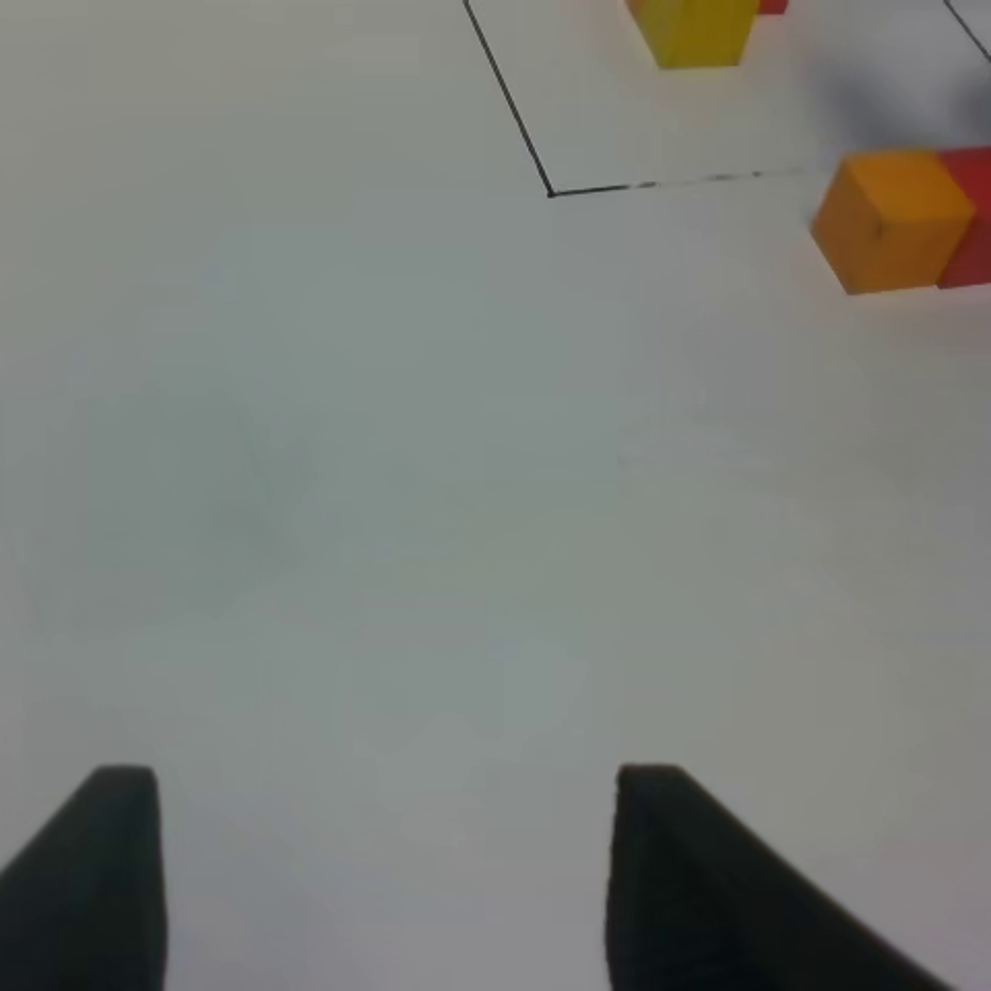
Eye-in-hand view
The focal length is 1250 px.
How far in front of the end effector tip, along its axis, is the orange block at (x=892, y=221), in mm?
393
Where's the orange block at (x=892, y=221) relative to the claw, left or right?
right
